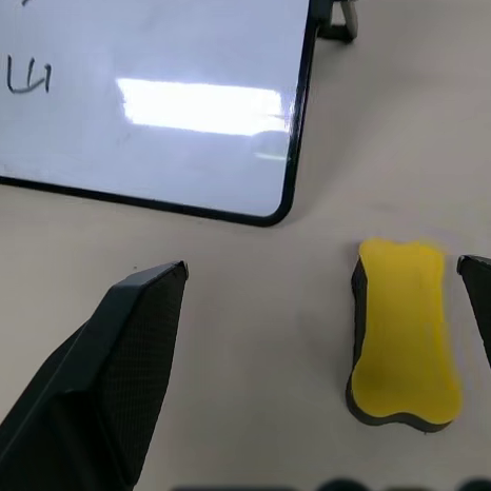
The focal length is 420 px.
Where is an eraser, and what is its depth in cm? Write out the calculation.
Location: (403, 334)
Edge pixels: (402, 422), (412, 242)
Size in the image = sqrt((412 - 402)^2 + (422 - 242)^2) = 180 px
True size ≈ 6.6 cm
Depth = focal length * true size / size in the image = 420 * 6.6 / 180 = 15.4 cm
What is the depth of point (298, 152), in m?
0.176
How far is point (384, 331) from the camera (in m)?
0.148
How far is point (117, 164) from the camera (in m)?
0.190
